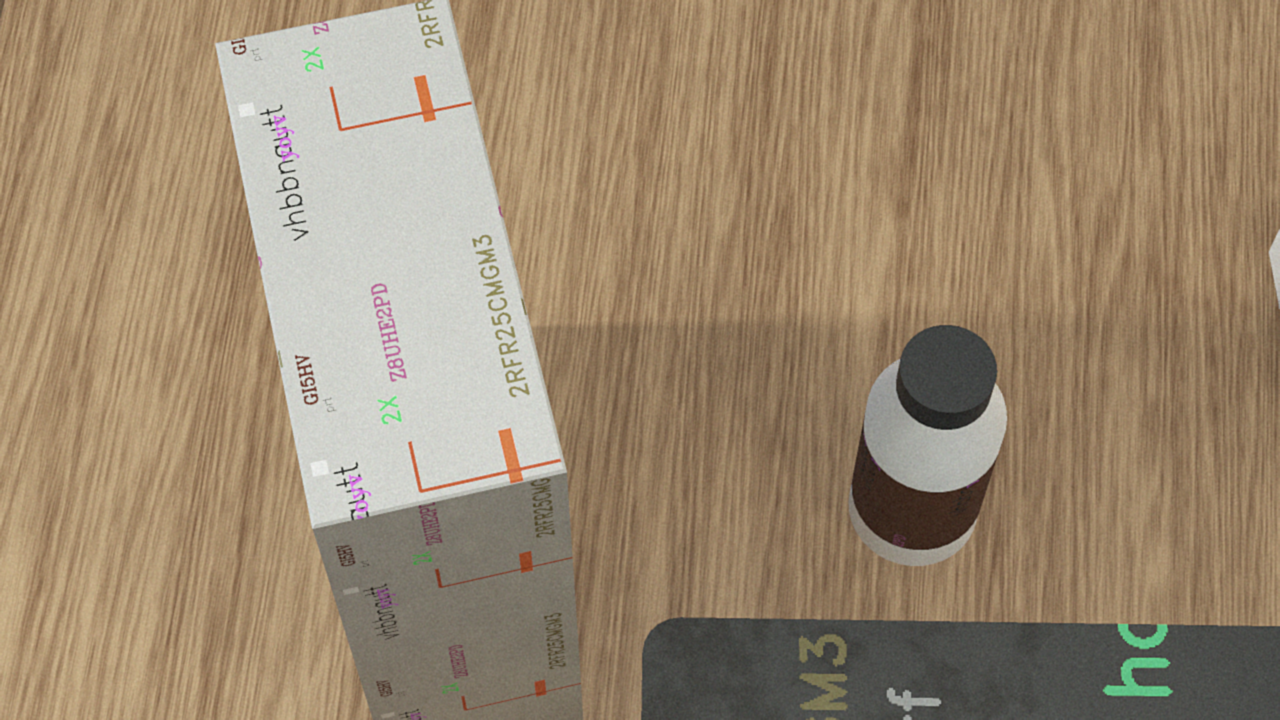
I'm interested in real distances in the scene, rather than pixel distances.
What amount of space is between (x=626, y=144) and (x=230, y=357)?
16.6cm

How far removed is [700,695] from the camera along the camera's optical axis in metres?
0.84

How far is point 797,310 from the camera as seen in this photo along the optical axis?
0.90 m

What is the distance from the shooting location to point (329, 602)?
2.798 feet

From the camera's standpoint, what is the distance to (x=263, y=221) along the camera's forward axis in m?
0.68

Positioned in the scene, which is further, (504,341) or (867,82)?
(867,82)

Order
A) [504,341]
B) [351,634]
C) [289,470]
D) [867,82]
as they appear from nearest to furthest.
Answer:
[504,341] < [351,634] < [289,470] < [867,82]

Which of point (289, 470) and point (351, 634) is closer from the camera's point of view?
point (351, 634)

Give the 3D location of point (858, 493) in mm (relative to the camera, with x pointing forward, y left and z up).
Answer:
(841, -73, -45)

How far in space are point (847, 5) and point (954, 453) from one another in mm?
241

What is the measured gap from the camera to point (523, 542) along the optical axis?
2.235 ft

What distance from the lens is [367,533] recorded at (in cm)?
65.0

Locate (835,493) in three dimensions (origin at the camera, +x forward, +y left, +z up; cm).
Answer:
(87.0, -6.8, -4.6)

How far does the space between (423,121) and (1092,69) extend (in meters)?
0.35

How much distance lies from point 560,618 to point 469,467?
110mm

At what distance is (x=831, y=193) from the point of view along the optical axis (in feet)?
3.03

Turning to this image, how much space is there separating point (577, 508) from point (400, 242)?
0.22 metres

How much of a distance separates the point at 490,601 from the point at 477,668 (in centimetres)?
5.5

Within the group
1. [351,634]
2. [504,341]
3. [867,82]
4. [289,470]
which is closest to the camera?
[504,341]

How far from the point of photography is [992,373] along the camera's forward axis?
0.77 meters

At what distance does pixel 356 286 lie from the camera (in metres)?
0.67

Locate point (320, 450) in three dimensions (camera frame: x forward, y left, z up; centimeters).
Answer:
(64.7, 8.3, -2.3)

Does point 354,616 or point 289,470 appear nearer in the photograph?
point 354,616
